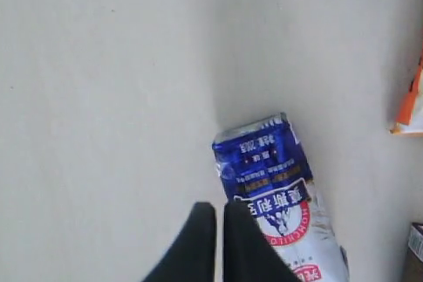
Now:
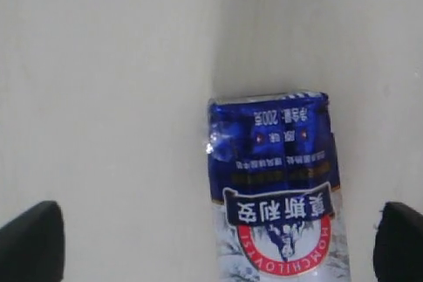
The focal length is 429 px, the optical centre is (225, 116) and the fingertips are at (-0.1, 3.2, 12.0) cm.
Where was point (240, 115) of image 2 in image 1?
[231, 148]
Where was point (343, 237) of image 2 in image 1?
[321, 212]
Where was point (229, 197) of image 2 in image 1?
[238, 201]
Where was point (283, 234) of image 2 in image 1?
[277, 218]
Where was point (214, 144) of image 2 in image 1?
[220, 169]
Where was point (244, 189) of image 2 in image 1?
[245, 195]
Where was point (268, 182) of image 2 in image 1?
[259, 187]
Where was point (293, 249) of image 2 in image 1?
[286, 227]
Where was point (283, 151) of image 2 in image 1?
[264, 165]
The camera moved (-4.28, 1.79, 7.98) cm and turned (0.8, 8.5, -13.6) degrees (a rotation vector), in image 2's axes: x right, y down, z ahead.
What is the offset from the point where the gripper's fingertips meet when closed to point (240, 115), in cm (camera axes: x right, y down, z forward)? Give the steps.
In image 1: (231, 148)
Lens distortion: small
With the camera's turn undone = (231, 148) rotated by (-0.8, -8.5, 13.6) degrees = (159, 147)
Parallax in x = 159 - 240 = -81 px
Pixels from centre = 159 - 225 = -66 px
Depth = (focal length × move right - pixels from centre × move ahead) / parallax = (429 × (-4.28) - (-66) × 7.98) / (-81) = (-1836.12 - (-526.68)) / (-81) = -1309.44 / (-81) = 16.2 cm
Right of the camera = (x - centre x) × depth / focal length = (240 - 225) × 16.2 / 429 = 0.6 cm
Down from the camera = (y - centre y) × depth / focal length = (115 - 116) × 16.2 / 429 = 0.0 cm
Offset = (right, down, depth) - fingertips = (0.6, 0.0, 16.2) - (-0.1, 3.2, 12.0) = (0.7, -3.2, 4.2) cm
Between the fingers? no
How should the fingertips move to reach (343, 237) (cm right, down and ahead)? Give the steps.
In image 1: (321, 212)
Lens distortion: small
With the camera's turn undone = (321, 212) rotated by (-0.8, -8.5, 13.6) degrees = (231, 229)
Parallax in x = 231 - 343 = -112 px
Pixels from centre = 231 - 225 = 6 px
Depth = (focal length × move right - pixels from centre × move ahead) / parallax = (429 × (-4.28) - 6 × 7.98) / (-112) = (-1836.12 - 47.88) / (-112) = -1884 / (-112) = 16.8 cm
Right of the camera = (x - centre x) × depth / focal length = (343 - 225) × 16.8 / 429 = 4.6 cm
Down from the camera = (y - centre y) × depth / focal length = (237 - 116) × 16.8 / 429 = 4.7 cm
Offset = (right, down, depth) - fingertips = (4.6, 4.7, 16.8) - (-0.1, 3.2, 12.0) = (4.7, 1.5, 4.8) cm
Between the fingers? no
